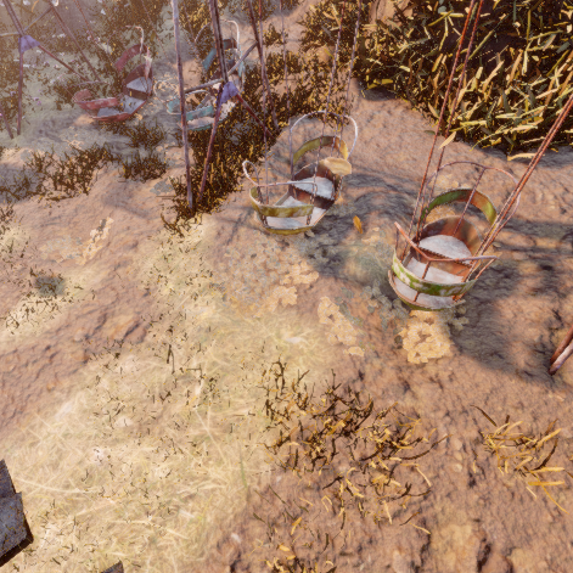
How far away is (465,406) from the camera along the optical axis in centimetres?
492

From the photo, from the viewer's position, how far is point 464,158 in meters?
7.95

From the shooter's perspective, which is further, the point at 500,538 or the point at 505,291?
the point at 505,291

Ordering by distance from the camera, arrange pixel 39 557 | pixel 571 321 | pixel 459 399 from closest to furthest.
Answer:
1. pixel 39 557
2. pixel 459 399
3. pixel 571 321

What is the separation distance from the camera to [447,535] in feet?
13.4

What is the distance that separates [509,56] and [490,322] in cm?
635

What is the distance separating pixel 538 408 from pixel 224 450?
3.78 metres

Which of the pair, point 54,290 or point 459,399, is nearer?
point 459,399

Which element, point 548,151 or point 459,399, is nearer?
point 459,399

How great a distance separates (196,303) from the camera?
5967mm

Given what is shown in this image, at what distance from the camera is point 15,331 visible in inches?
226

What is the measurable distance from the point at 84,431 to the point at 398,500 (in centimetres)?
383

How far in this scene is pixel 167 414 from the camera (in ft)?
16.0

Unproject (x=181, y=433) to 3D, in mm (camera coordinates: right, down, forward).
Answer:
(-1314, 1830, 4729)

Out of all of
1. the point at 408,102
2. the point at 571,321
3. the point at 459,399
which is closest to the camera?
the point at 459,399

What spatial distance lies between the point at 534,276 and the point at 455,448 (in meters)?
3.24

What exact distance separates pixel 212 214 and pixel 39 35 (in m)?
12.5

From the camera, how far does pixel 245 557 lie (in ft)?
13.0

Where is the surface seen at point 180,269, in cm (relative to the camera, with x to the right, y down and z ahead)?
(-179, -28, 639)

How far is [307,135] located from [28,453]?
782cm

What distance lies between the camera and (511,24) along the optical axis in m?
8.70

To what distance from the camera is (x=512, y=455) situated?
14.4ft

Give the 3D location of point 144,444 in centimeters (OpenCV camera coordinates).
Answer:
(-177, 195, 466)
